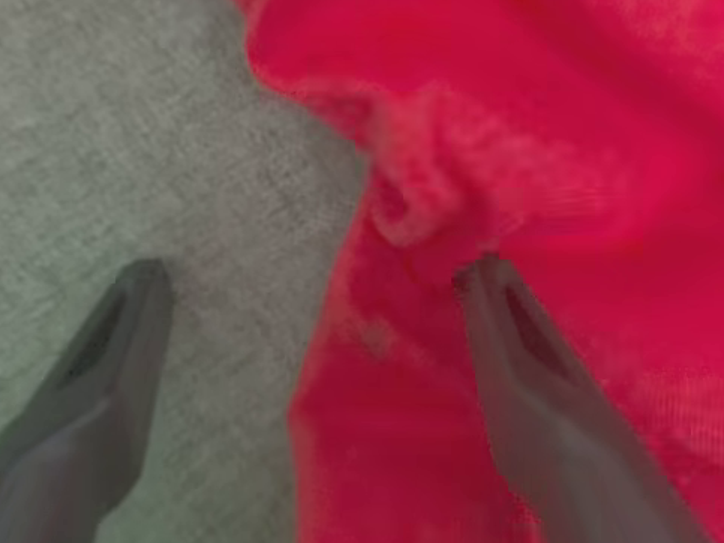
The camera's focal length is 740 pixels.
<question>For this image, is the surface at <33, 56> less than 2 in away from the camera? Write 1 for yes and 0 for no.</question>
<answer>0</answer>
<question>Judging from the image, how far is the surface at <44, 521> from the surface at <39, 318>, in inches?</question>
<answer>Approximately 1.4 in.</answer>
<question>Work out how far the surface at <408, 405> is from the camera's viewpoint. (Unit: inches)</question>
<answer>Depth: 4.1 in.</answer>
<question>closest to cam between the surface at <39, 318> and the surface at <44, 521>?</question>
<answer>The surface at <44, 521> is closer.</answer>
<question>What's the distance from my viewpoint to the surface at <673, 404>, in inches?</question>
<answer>It's roughly 4.1 in from the lens.</answer>
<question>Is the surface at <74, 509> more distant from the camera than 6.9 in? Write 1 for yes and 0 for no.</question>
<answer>0</answer>
